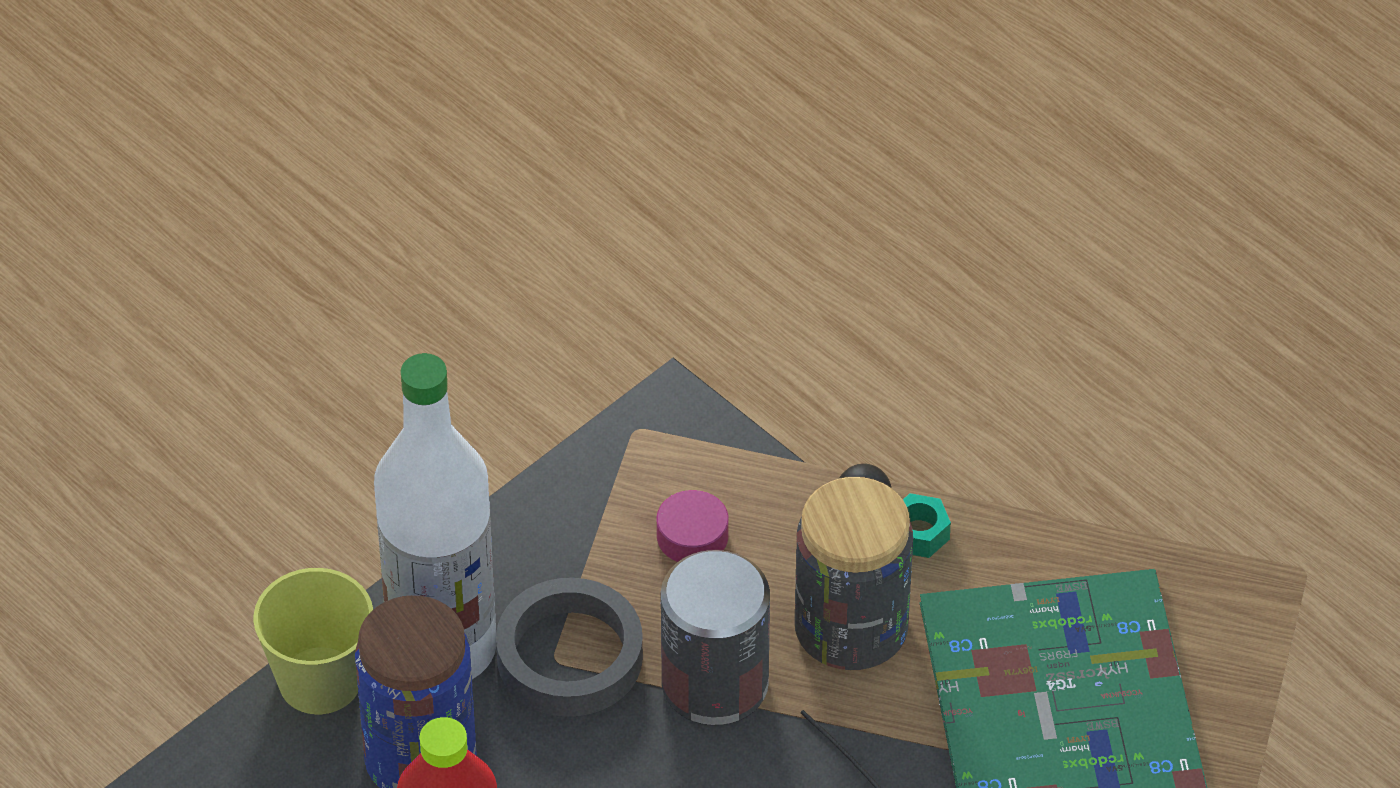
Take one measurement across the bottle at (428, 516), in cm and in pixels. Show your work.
Actual size ≈ 7.5 cm
Endpoints: (377, 520), (489, 513)
Size in pixels = √((489 − 377)² + (520 − 513)²) = 112 px
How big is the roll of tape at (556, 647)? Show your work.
Actual size ≈ 10.1 cm
Endpoints: (496, 647), (642, 647)
Size in pixels = 642 − 496 = 146 px
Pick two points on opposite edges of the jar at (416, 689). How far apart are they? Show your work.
Actual size ≈ 7.4 cm
Endpoints: (359, 695), (471, 685)
Size in pixels = √((471 − 359)² + (695 − 685)²) = 112 px
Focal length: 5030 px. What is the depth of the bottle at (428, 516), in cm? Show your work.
Depth = focal length × actual size / size in pixels = 5030 × 7.5 / 112 = 336.8 cm
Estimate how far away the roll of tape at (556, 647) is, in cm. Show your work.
Depth = focal length × actual size / size in pixels = 5030 × 10.1 / 146 = 348.0 cm
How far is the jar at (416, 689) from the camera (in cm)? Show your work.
Depth = focal length × actual size / size in pixels = 5030 × 7.4 / 112 = 332.3 cm
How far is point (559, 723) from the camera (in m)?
3.457
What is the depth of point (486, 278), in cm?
479.3
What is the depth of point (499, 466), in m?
4.651
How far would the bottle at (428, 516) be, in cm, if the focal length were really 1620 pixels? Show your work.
Depth = focal length × actual size / size in pixels = 1620 × 7.5 / 112 = 108.5 cm
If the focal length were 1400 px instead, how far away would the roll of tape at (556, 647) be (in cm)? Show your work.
Depth = focal length × actual size / size in pixels = 1400 × 10.1 / 146 = 96.8 cm
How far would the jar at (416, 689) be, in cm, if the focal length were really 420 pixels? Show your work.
Depth = focal length × actual size / size in pixels = 420 × 7.4 / 112 = 27.8 cm
